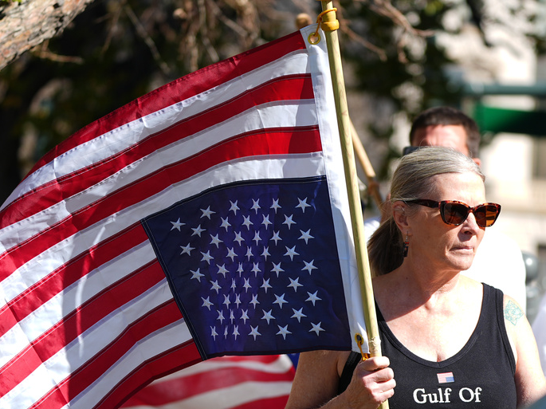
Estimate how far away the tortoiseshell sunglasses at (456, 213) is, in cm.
650.3
